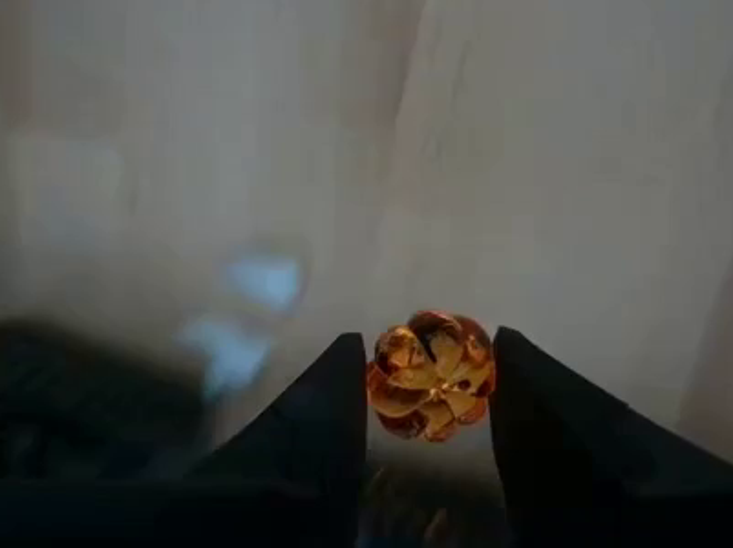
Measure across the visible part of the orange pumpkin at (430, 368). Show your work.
Actual span ≈ 2.0 cm
Edge pixels: (430, 311), (430, 441)
Span in pixels = 441 − 311 = 130 px
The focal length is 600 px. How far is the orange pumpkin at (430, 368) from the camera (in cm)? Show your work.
Depth = focal length × actual span / span in pixels = 600 × 2.0 / 130 = 9.2 cm
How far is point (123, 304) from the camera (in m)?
0.217
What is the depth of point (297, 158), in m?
0.192
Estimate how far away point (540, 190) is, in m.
0.185
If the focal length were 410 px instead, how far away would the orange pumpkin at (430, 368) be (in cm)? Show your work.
Depth = focal length × actual span / span in pixels = 410 × 2.0 / 130 = 6.3 cm
